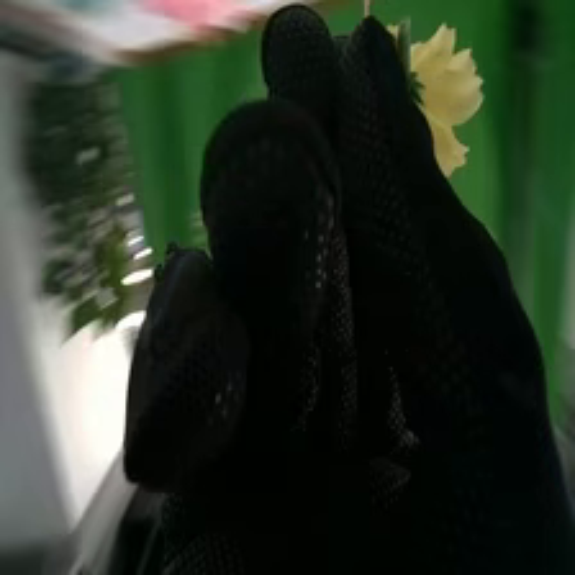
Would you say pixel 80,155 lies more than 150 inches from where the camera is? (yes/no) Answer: No
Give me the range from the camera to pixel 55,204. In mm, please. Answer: Around 2462 millimetres.
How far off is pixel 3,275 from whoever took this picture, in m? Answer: About 2.213 metres from the camera.
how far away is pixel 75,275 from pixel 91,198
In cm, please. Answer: Around 42.5 centimetres, point to point.
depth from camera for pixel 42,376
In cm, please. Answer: Maybe 244.6 centimetres.
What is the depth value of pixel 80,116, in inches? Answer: I'd say 94.8 inches.
